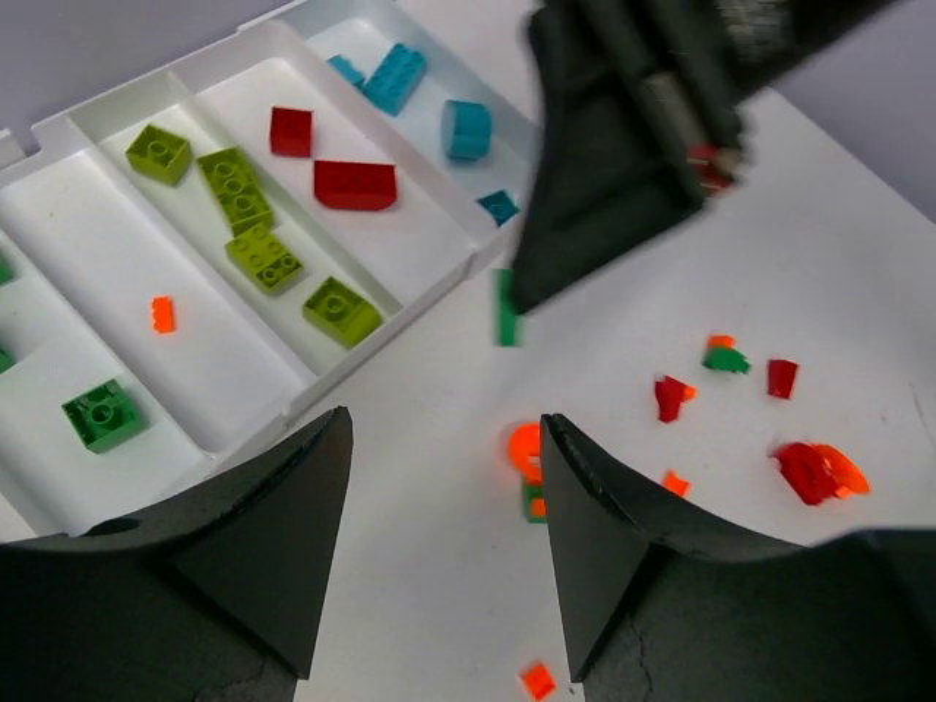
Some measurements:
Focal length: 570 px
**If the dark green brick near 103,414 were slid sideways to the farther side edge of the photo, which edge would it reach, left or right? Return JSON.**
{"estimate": "right"}

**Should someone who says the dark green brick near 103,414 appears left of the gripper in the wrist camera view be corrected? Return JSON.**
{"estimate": "no"}

